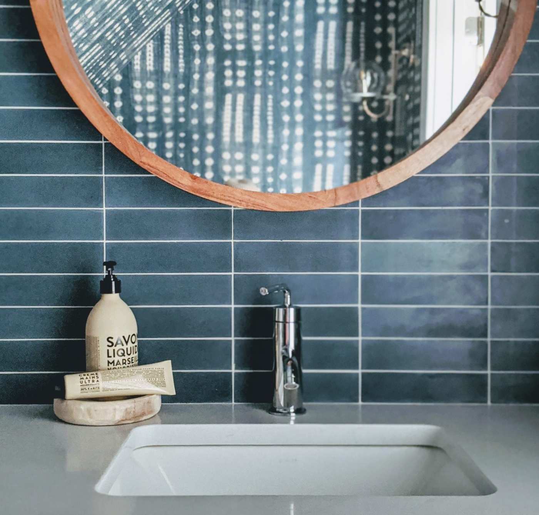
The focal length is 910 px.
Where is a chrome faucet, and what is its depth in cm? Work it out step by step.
Position in the image: (287, 355)
Edge pixels: (282, 284), (289, 414)
Apparent size = √((289 - 282)² + (414 - 284)²) = 130 px
True size ≈ 19.2 cm
Distance = focal length · true size / apparent size = 910 · 19.2 / 130 = 134.4 cm
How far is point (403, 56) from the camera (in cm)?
138.6
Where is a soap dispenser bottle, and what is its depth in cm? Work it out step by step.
Position in the image: (111, 328)
Edge pixels: (111, 261), (111, 368)
Apparent size = 368 - 261 = 107 px
True size ≈ 15.7 cm
Distance = focal length · true size / apparent size = 910 · 15.7 / 107 = 133.5 cm
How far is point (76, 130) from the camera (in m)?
1.418
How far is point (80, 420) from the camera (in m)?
1.294
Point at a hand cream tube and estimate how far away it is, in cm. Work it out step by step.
Position in the image: (122, 381)
Edge pixels: (66, 387), (172, 377)
Apparent size = √((172 - 66)² + (387 - 377)²) = 106 px
True size ≈ 15.4 cm
Distance = focal length · true size / apparent size = 910 · 15.4 / 106 = 132.2 cm
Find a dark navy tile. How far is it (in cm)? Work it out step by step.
Position in the image: (424, 354)
Edge pixels: (361, 354), (486, 355)
Apparent size = √((486 - 361)² + (355 - 354)²) = 125 px
True size ≈ 19.6 cm
Distance = focal length · true size / apparent size = 910 · 19.6 / 125 = 142.7 cm
